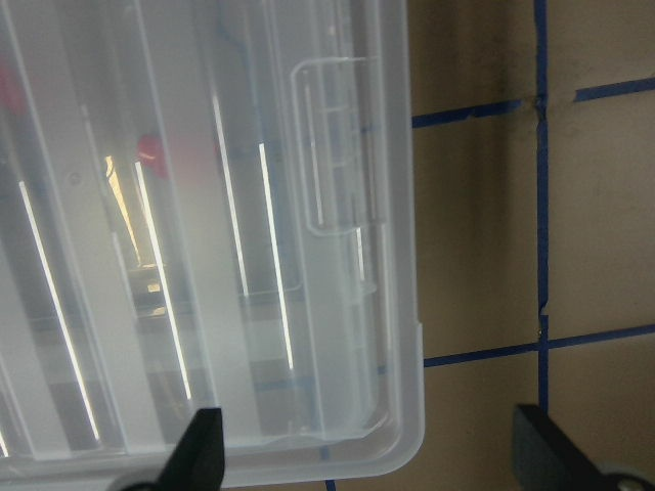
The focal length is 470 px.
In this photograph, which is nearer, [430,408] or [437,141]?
[437,141]

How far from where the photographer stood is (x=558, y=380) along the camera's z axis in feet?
1.612

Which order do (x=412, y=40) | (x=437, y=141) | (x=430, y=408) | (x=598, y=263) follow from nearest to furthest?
(x=412, y=40)
(x=437, y=141)
(x=598, y=263)
(x=430, y=408)

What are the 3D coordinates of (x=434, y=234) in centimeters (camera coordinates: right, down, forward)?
(9.3, -0.7, 43.8)

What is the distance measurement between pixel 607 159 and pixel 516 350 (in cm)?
20.2

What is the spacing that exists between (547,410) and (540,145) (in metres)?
0.283

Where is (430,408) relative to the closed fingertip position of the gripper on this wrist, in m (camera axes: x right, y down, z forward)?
(0.091, 0.116, 0.340)

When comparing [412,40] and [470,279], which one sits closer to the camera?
[412,40]

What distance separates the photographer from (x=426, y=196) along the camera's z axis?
42.7 cm

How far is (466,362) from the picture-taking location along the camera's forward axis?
48.2 cm

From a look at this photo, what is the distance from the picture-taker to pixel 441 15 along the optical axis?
38.0cm

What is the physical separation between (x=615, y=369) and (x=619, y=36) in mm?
324

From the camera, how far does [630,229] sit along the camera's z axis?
0.441 metres

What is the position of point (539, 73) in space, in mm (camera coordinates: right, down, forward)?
(173, -142, 396)

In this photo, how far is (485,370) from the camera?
0.485 meters

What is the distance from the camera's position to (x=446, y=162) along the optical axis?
417 millimetres

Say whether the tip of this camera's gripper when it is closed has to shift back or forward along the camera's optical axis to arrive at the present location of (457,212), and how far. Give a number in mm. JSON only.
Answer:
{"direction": "forward", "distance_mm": 272}

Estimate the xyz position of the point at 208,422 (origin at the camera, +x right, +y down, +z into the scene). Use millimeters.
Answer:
(-35, 51, 133)

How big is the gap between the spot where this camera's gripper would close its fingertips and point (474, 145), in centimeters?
31.3

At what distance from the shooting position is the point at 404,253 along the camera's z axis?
0.849 ft

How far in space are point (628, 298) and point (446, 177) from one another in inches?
8.83

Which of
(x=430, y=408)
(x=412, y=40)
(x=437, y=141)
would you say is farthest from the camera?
(x=430, y=408)

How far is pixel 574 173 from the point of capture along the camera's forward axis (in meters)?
0.423

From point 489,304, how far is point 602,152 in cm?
17.0

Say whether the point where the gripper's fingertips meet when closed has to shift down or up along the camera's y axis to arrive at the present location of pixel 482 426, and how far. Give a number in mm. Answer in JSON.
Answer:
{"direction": "down", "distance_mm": 137}

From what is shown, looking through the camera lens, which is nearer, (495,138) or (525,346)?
(495,138)

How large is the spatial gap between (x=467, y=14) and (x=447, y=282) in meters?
0.234
